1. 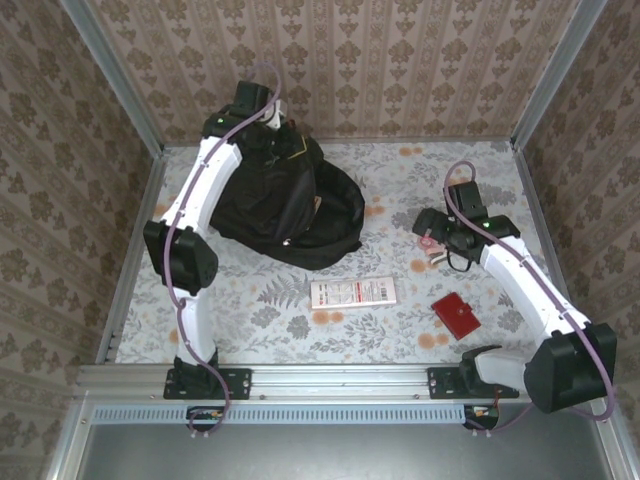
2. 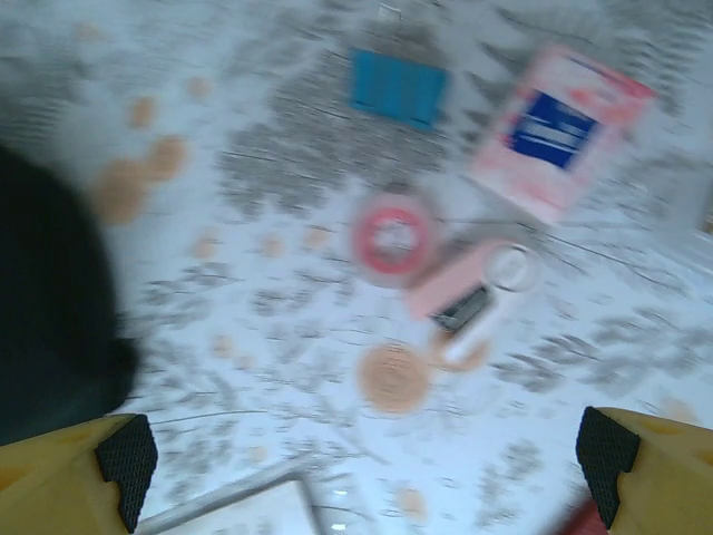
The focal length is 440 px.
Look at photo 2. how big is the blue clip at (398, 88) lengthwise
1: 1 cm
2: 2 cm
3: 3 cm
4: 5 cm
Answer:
4
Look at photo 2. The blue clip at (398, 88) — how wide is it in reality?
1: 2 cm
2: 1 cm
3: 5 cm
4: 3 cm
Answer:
4
